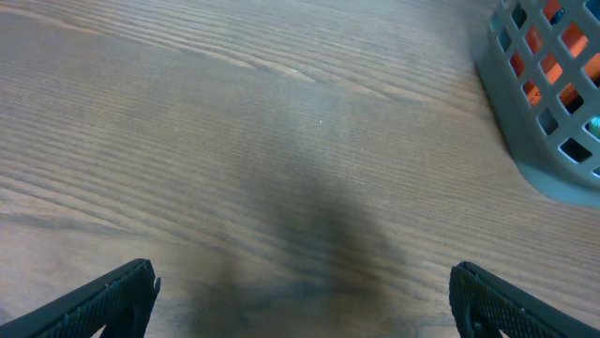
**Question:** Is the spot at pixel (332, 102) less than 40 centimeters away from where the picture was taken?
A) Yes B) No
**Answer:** A

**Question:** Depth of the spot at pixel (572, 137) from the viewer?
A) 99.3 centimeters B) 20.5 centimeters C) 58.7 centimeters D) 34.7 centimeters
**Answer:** B

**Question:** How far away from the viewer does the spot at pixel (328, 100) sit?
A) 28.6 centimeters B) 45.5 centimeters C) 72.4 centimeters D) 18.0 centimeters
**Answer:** A

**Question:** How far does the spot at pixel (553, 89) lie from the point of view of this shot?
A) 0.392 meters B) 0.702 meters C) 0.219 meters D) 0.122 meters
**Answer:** C

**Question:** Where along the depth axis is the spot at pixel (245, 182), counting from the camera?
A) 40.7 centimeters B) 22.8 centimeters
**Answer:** B

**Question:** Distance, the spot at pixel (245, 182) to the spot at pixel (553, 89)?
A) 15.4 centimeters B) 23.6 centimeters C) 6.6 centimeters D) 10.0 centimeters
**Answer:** B

